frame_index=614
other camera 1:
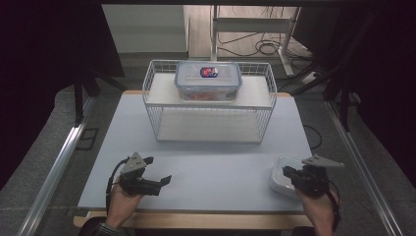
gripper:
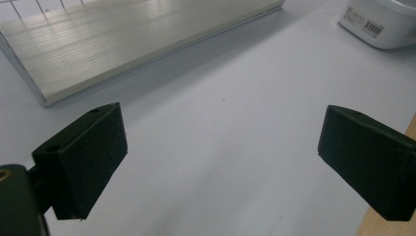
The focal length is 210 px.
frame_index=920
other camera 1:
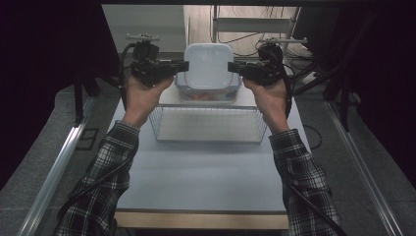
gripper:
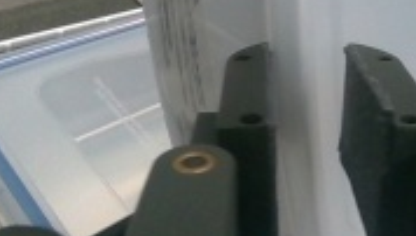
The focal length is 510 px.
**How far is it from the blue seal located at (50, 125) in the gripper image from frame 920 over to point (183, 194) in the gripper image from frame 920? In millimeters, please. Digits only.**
136

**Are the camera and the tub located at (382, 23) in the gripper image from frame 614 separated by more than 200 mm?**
Yep

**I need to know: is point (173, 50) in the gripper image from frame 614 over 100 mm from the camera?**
Yep

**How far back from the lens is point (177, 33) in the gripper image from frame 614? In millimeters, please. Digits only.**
271

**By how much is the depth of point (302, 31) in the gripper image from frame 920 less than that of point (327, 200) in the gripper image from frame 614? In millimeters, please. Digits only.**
54

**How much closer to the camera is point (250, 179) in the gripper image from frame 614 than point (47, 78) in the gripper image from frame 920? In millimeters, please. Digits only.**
38

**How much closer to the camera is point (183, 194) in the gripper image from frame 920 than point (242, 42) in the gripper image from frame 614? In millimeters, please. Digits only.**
230

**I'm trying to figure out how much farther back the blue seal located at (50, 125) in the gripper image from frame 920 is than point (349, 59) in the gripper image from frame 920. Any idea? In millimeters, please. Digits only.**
86

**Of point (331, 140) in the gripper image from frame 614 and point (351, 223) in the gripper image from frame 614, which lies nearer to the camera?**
point (331, 140) in the gripper image from frame 614

